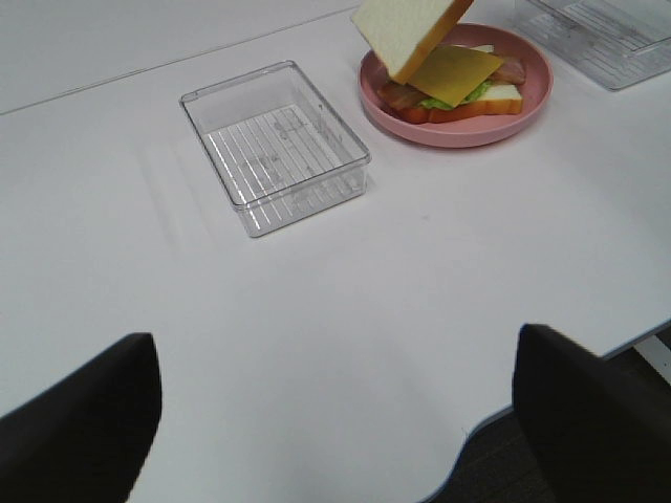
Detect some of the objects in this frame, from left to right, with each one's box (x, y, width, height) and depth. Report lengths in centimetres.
- clear plastic basket: [180, 61, 190, 176]; 54.7 cm
- white bread slice: [352, 0, 121, 84]; 51.1 cm
- pink plate: [360, 24, 194, 124]; 51.2 cm
- bacon slice: [377, 81, 53, 30]; 55.1 cm
- white bread slice: [396, 84, 127, 40]; 54.3 cm
- yellow cheese slice: [408, 45, 95, 62]; 56.2 cm
- green lettuce leaf: [418, 80, 75, 30]; 54.3 cm
- bacon slice: [490, 54, 36, 31]; 56.6 cm
- clear plastic basket: [516, 0, 155, 90]; 62.8 cm

